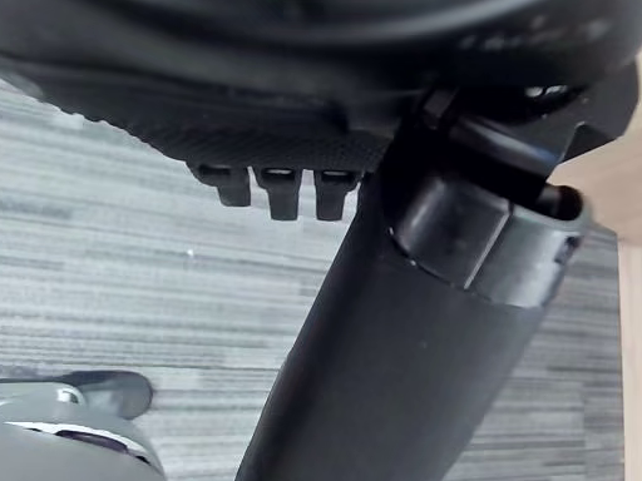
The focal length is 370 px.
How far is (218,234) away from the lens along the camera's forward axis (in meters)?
0.575

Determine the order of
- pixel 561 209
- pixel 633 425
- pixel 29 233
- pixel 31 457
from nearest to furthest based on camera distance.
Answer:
pixel 561 209, pixel 31 457, pixel 29 233, pixel 633 425

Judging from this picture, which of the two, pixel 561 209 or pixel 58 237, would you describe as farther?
pixel 58 237

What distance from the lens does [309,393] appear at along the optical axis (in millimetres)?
57

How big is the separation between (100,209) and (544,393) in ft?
2.744

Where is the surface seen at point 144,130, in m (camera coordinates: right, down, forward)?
(-0.033, -0.020, 0.073)

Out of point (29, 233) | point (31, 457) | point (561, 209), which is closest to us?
point (561, 209)

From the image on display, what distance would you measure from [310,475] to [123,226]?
1.813 ft

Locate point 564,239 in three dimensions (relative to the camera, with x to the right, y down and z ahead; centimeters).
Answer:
(3.0, 0.0, 4.5)

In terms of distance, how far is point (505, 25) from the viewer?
0.041 metres

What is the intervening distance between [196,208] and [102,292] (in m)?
0.170

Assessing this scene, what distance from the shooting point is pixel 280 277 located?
23.26 inches

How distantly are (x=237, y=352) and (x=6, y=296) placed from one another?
11.55 inches

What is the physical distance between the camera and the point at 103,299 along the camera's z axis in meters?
0.514

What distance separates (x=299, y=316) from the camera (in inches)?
23.14

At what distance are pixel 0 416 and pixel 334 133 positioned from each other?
7.04 inches

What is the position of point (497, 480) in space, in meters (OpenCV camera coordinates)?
(0.323, 0.441, 0.639)

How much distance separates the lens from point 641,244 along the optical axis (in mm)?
807

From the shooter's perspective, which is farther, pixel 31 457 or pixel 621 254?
pixel 621 254

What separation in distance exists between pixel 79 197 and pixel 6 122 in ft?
0.427

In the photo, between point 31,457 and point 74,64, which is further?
point 31,457

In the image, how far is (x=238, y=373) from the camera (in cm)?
54.7

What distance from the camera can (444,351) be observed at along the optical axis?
0.162 ft
